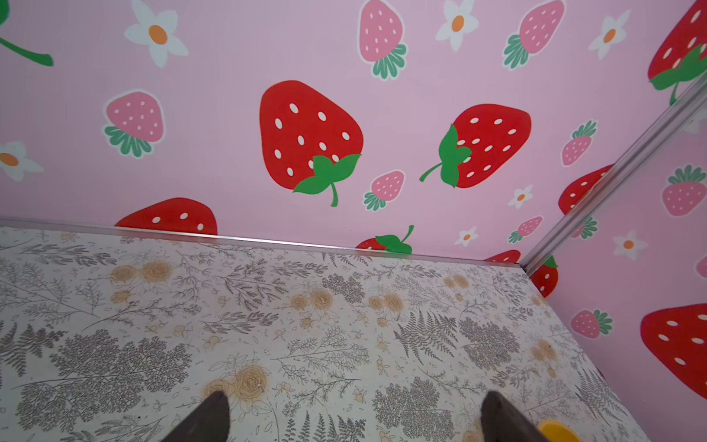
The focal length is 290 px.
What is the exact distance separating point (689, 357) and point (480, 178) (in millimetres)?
516

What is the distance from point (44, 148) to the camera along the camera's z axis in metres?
0.409

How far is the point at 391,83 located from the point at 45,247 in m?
0.554

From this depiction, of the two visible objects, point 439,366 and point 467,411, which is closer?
point 467,411

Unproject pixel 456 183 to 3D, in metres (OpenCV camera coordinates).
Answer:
(0.219, -0.072, 0.619)

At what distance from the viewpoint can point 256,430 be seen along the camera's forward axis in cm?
34.2

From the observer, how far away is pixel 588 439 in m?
0.485

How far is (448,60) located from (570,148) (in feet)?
1.209

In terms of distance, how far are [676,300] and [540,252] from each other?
0.944ft

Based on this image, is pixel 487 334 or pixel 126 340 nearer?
pixel 126 340

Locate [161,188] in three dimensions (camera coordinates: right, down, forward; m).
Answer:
(-0.313, -0.047, 0.482)

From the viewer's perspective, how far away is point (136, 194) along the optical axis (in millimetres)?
477

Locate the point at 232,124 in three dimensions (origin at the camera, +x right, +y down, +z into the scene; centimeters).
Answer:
(-18.1, -13.4, 44.9)

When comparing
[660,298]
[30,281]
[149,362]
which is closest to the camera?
[149,362]

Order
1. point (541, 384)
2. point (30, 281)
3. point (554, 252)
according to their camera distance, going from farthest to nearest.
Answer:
1. point (554, 252)
2. point (541, 384)
3. point (30, 281)

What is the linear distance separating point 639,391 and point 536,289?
271 mm

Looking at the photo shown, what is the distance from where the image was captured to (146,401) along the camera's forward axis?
0.328 m

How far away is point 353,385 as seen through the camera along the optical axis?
420mm

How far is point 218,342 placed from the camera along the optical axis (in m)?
0.403

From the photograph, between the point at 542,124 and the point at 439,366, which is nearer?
the point at 439,366

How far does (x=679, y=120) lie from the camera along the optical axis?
0.607 metres

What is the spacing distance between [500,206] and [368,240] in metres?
0.329

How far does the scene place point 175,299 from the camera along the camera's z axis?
1.404ft
